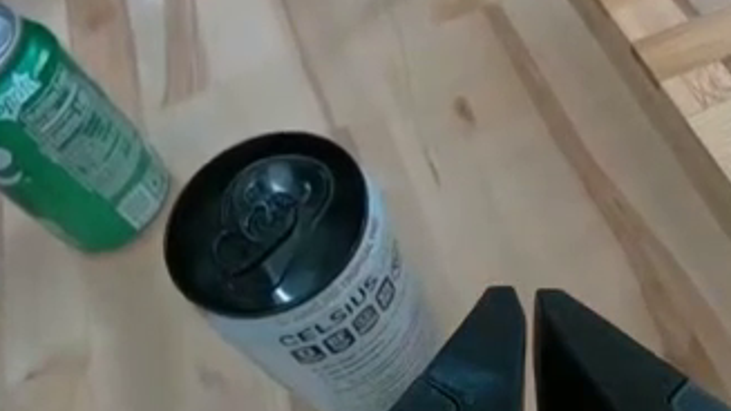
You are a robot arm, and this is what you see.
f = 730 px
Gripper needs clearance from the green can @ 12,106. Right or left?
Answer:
right
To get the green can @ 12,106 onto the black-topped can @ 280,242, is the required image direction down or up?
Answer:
down
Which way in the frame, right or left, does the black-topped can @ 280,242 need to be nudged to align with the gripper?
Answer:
right
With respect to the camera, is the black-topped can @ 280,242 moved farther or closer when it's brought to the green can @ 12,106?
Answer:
farther
